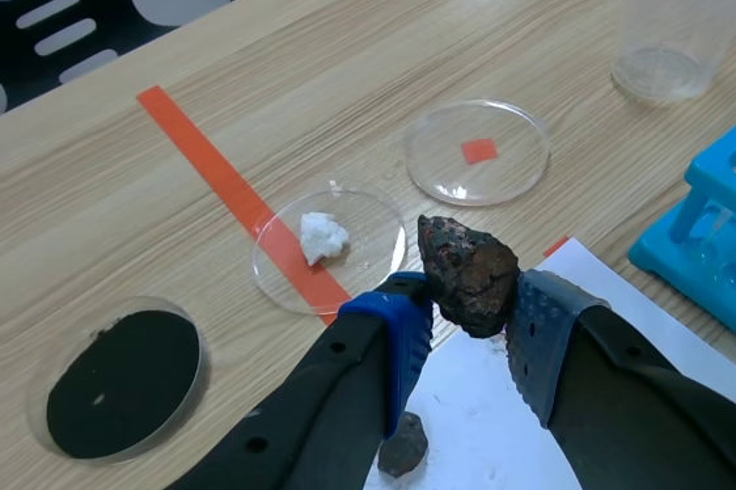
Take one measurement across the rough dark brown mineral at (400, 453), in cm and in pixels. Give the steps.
Actual size ≈ 2.6 cm
Endpoints: (387, 473), (421, 423)
Size in pixels = √((421 - 387)² + (473 - 423)²) = 60 px
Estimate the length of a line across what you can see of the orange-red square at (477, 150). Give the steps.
Actual size ≈ 2.1 cm
Endpoints: (464, 154), (495, 147)
Size in pixels = √((495 - 464)² + (154 - 147)²) = 32 px
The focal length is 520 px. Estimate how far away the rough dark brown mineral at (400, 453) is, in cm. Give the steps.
Distance from the camera = focal length · actual size / size in pixels = 520 · 2.6 / 60 = 22.5 cm
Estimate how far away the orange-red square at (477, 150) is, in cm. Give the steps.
Distance from the camera = focal length · actual size / size in pixels = 520 · 2.1 / 32 = 34.1 cm
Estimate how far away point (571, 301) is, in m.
0.114
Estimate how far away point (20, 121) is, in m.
0.394
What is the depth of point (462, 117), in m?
0.349
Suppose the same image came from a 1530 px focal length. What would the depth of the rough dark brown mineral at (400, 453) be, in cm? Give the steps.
Distance from the camera = focal length · actual size / size in pixels = 1530 · 2.6 / 60 = 66.3 cm
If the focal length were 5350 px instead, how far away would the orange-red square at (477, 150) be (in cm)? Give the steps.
Distance from the camera = focal length · actual size / size in pixels = 5350 · 2.1 / 32 = 351.1 cm
